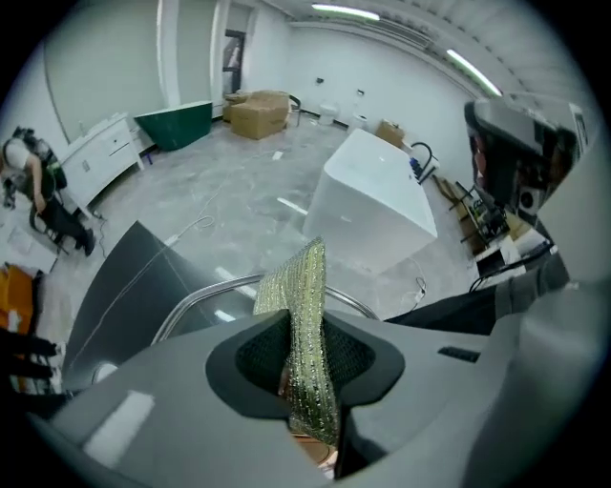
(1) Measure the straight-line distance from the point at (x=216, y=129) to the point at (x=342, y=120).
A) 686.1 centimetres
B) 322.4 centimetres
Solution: B) 322.4 centimetres
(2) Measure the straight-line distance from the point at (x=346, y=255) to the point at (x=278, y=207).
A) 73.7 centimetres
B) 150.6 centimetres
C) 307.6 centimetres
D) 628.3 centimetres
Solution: A) 73.7 centimetres
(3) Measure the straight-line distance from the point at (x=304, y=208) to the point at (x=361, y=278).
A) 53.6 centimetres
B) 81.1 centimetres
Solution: B) 81.1 centimetres
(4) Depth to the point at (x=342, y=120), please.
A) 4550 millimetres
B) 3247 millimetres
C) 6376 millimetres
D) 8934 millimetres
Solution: B) 3247 millimetres
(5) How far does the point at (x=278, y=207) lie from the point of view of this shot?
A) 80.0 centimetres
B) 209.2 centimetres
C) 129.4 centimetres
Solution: C) 129.4 centimetres
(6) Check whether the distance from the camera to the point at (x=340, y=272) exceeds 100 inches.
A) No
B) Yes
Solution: A) No
